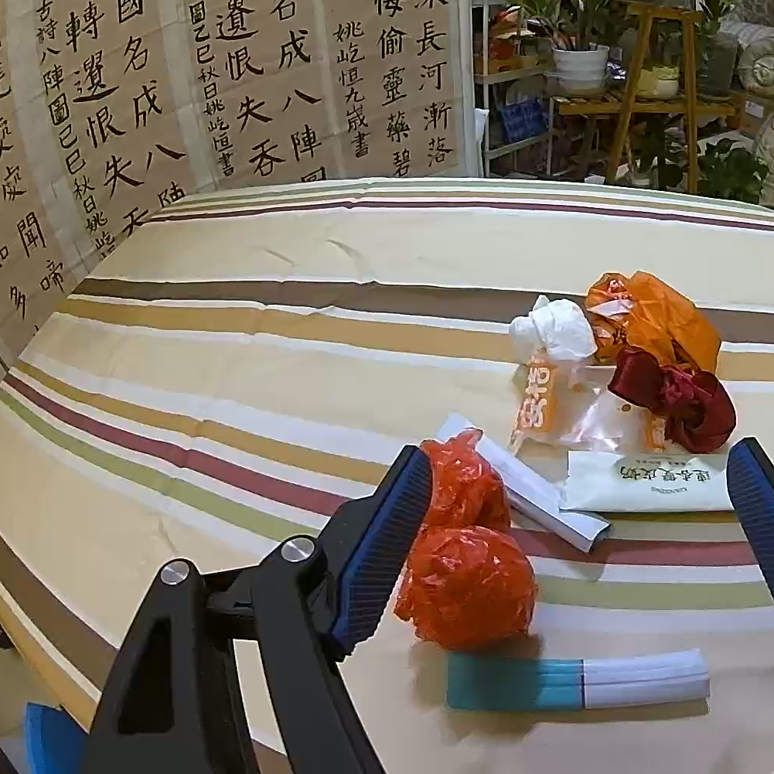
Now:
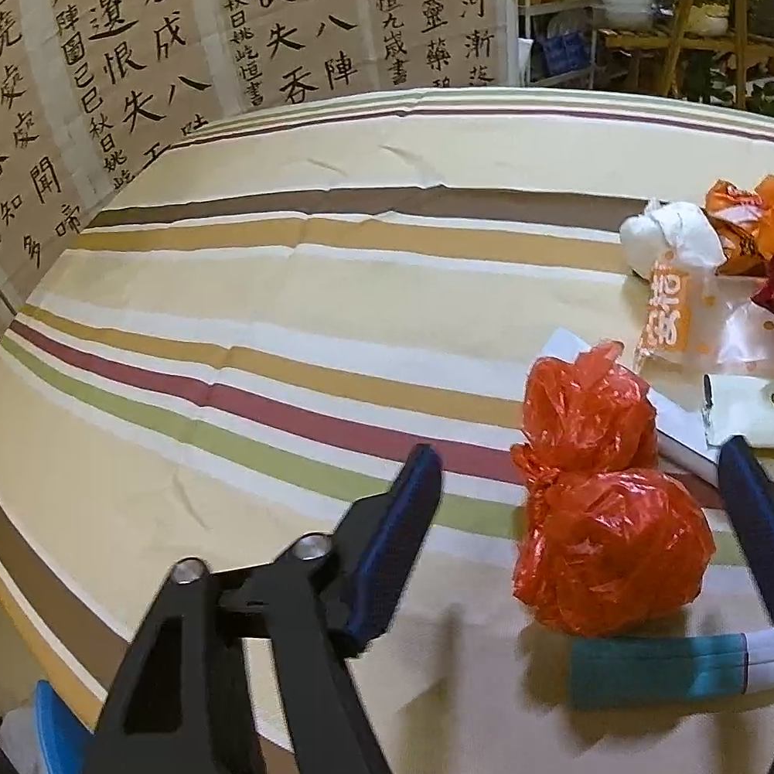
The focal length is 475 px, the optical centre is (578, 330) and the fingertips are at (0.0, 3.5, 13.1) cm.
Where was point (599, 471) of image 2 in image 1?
[448, 527]
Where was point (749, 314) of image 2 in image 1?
[611, 398]
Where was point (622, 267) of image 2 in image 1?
[513, 358]
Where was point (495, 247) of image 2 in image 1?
[412, 339]
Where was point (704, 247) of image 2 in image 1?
[574, 342]
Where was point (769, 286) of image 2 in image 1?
[615, 378]
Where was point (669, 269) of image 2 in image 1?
[541, 362]
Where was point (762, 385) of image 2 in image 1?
[616, 459]
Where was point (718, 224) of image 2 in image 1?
[594, 318]
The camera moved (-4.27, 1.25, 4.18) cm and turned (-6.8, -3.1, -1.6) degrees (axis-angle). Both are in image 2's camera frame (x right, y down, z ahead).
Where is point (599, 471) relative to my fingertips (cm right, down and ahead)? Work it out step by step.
Same point in image 1: (448, 527)
Lens distortion: too large to triangulate
Depth by eye ≈ 11.4 cm
Right of the camera = (x - centre x) × depth / focal length = (599 - 578) × 11.4 / 475 = 0.5 cm
Down from the camera = (y - centre y) × depth / focal length = (471 - 330) × 11.4 / 475 = 3.4 cm
Offset = (right, down, depth) - fingertips = (0.5, 3.4, 11.4) - (0.0, 3.5, 13.1) = (0.5, -0.1, -1.7) cm
Is that point where the fingertips would close? yes
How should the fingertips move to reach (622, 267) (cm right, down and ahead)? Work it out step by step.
Same point in image 1: (513, 358)
Lens distortion: small
With the camera's turn undone = (513, 358) rotated by (6.8, 3.1, 1.6) degrees = (539, 300)
Shift in x = 539 - 622 = -83 px
Pixels from centre = 539 - 578 = -39 px
Depth = (focal length × move right - pixels from centre × move ahead) / shift = (475 × (-4.27) - (-39) × 4.18) / (-83) = (-2028.25 - (-163.02)) / (-83) = -1865.23 / (-83) = 22.5 cm
Right of the camera = (x - centre x) × depth / focal length = (622 - 578) × 22.5 / 475 = 2.1 cm
Down from the camera = (y - centre y) × depth / focal length = (267 - 330) × 22.5 / 475 = -3.0 cm
Offset = (right, down, depth) - fingertips = (2.1, -3.0, 22.5) - (0.0, 3.5, 13.1) = (2.1, -6.5, 9.4) cm
Is that point where the fingertips would close? no
